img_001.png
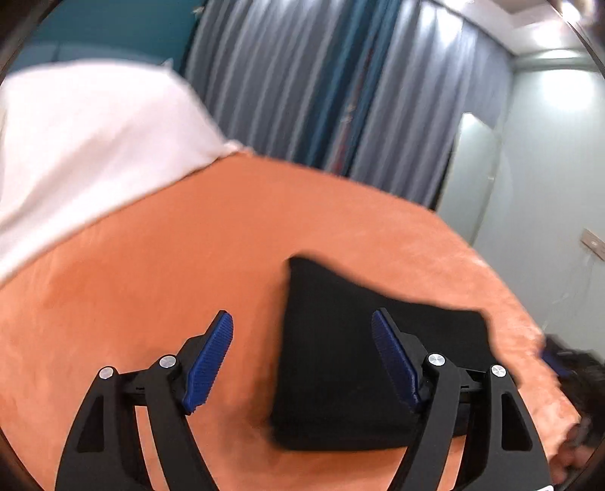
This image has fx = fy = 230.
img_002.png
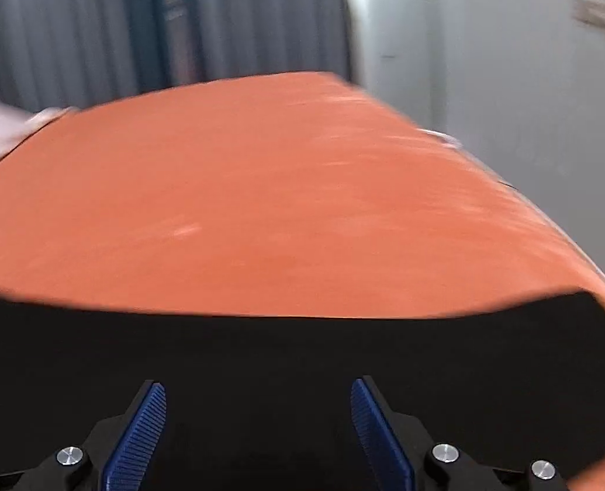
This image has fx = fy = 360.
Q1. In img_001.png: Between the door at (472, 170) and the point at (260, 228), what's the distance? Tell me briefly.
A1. I get 224.3 cm.

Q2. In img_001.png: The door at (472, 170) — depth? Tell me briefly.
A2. Its depth is about 169.7 cm.

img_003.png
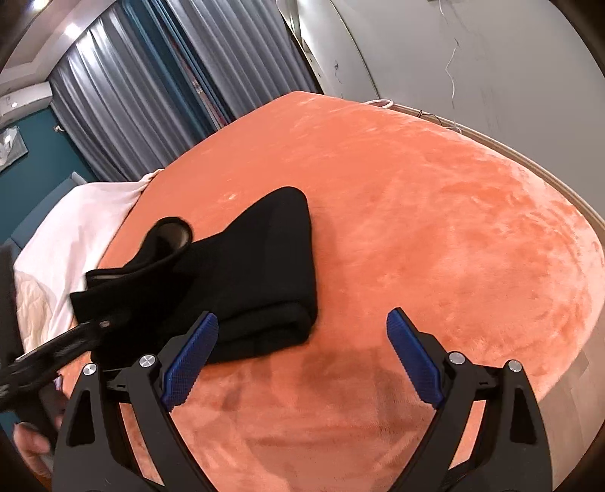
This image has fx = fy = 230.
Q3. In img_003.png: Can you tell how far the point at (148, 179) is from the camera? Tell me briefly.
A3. Somewhere near 137.8 cm.

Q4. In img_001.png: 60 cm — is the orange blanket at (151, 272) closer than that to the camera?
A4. yes

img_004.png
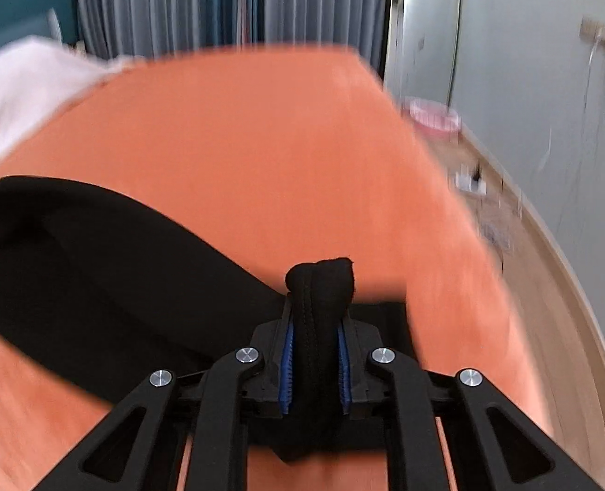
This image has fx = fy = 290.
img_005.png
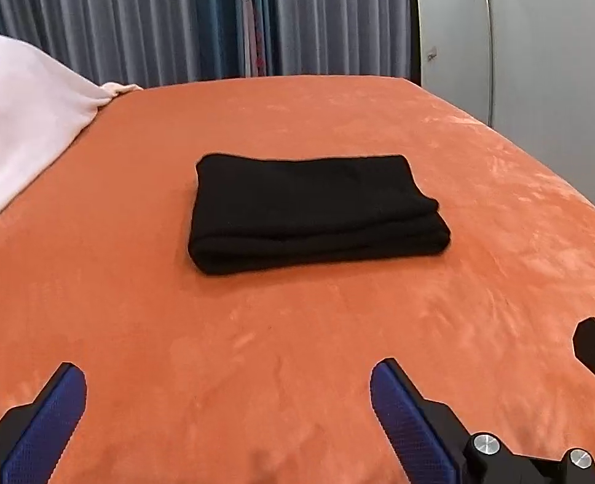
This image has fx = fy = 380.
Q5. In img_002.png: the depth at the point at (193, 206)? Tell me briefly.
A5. It's about 35.2 cm away.

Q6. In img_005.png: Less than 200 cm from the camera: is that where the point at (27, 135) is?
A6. yes

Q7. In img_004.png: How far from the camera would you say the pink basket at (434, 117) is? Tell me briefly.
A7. I'd estimate 154.2 cm.

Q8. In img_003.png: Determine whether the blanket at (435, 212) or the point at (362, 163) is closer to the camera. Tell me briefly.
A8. the blanket at (435, 212)

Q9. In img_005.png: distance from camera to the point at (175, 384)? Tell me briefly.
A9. It's 27.7 cm away.

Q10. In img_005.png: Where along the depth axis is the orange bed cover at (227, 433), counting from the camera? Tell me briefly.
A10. Its depth is about 24.4 cm.

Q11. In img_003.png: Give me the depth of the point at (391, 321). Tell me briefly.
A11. About 10.6 cm from the camera.

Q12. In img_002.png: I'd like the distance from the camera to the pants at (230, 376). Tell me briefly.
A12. Maybe 17.2 cm.

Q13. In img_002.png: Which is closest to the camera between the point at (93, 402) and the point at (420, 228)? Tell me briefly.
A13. The point at (93, 402) is the nearer one.

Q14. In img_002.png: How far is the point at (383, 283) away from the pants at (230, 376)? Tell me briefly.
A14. About 12.1 cm.

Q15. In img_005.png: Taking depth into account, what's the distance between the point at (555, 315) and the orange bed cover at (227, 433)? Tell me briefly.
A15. ~35.9 cm

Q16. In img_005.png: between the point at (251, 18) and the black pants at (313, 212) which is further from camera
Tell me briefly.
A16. The point at (251, 18) is further away.

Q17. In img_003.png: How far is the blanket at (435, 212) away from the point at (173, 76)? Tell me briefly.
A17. That's roughly 221.6 cm.

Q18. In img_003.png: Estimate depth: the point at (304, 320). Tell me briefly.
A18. I'd estimate 15.4 cm.

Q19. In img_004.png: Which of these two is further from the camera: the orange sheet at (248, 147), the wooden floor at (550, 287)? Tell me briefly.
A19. The wooden floor, by depth.

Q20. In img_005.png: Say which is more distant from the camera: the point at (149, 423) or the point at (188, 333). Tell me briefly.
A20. The point at (188, 333), I'd say.

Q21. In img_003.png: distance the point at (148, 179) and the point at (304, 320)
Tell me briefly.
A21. The distance is about 174.1 cm.

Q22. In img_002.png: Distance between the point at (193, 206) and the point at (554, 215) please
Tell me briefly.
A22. Around 132.0 cm.

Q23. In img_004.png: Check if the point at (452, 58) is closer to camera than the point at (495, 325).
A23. no

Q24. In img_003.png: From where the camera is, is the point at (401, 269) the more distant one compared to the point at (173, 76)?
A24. no

